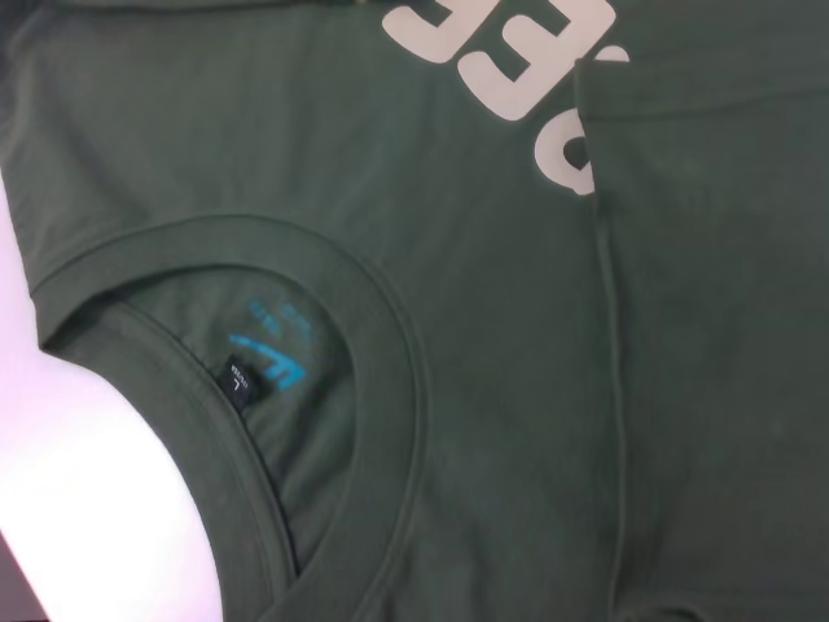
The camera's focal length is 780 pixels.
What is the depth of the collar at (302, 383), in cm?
28.3
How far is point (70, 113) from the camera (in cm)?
35.2
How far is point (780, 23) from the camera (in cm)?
26.7
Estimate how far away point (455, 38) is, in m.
0.306
